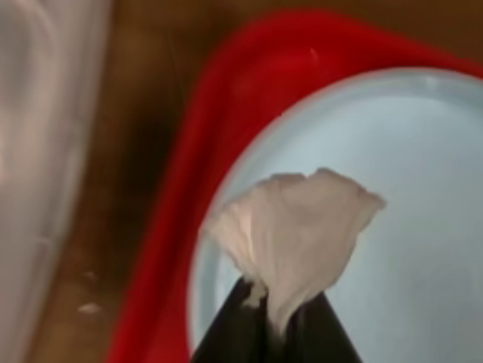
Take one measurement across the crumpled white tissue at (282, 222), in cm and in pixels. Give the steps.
Real size ≈ 2.1 cm
Edges: (248, 189), (339, 277)
Size in the image = √((339 − 248)² + (277 − 189)²) = 127 px
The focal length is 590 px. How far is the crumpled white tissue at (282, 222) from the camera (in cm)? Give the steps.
Distance from the camera = focal length × real size / size in the image = 590 × 2.1 / 127 = 9.8 cm
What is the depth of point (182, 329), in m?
0.242
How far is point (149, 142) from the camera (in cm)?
24.6
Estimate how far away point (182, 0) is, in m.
0.252
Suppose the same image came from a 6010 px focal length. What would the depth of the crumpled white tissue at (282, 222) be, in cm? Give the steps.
Distance from the camera = focal length × real size / size in the image = 6010 × 2.1 / 127 = 99.4 cm
